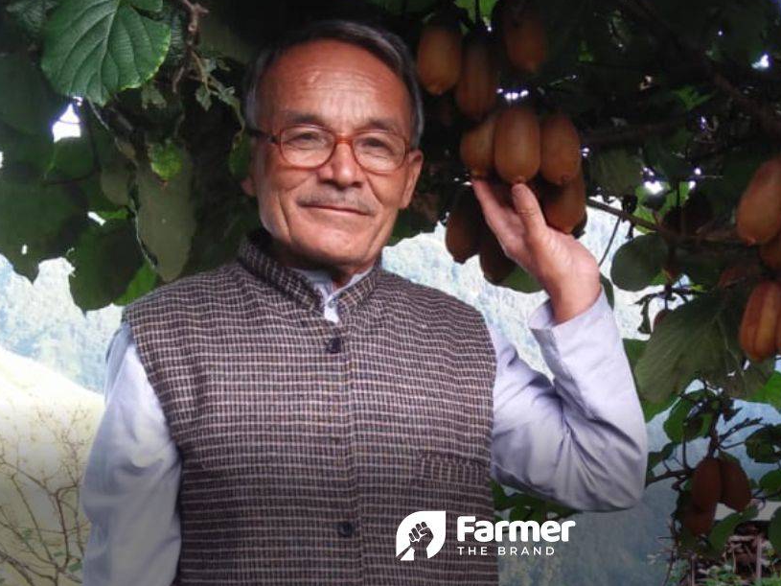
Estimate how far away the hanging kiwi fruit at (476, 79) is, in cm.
120.7
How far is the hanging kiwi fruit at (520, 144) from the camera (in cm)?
119.4
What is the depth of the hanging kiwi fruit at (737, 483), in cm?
191.5
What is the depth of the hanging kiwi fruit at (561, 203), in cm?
121.8
